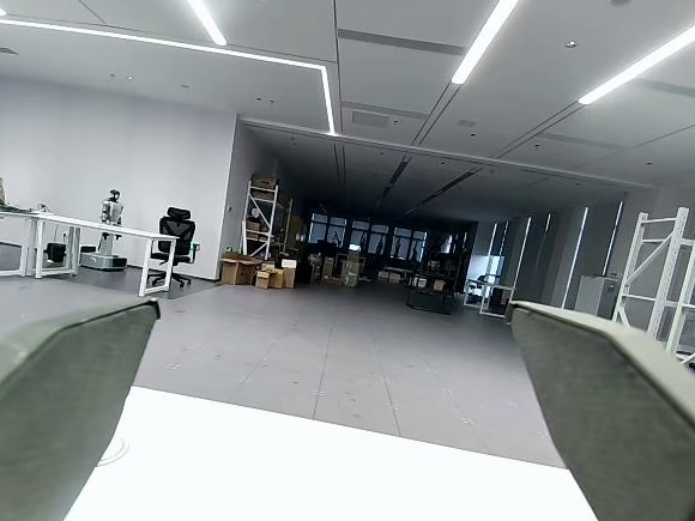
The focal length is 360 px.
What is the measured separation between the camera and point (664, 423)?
5.6 centimetres

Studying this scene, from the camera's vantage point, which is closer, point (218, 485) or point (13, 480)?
point (13, 480)

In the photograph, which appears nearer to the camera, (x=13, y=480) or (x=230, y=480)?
(x=13, y=480)

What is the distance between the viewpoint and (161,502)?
0.952 ft

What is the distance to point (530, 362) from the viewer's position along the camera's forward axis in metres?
0.090

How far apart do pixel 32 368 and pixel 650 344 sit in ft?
0.339

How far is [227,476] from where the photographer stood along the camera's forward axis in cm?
33.5

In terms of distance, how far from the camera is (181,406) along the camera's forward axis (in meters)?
0.439

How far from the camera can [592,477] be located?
0.070m

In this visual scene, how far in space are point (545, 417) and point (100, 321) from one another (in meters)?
0.100

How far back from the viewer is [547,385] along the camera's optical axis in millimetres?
84

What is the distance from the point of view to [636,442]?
0.198 ft

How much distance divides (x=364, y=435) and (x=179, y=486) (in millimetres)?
225

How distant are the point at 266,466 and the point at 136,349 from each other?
0.335m

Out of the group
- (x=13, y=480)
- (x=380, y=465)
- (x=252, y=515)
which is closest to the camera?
(x=13, y=480)

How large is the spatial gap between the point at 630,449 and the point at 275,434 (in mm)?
417

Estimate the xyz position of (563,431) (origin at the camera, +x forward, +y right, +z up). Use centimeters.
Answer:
(7.8, 4.7, -3.7)

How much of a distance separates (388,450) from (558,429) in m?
0.394

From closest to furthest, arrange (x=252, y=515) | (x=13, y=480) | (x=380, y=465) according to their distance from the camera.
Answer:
1. (x=13, y=480)
2. (x=252, y=515)
3. (x=380, y=465)

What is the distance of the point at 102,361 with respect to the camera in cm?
7.2

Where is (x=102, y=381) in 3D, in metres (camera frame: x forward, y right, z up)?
(0.072, -0.051, -0.025)

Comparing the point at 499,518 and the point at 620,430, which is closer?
the point at 620,430

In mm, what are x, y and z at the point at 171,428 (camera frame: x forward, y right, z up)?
(393, -199, -190)
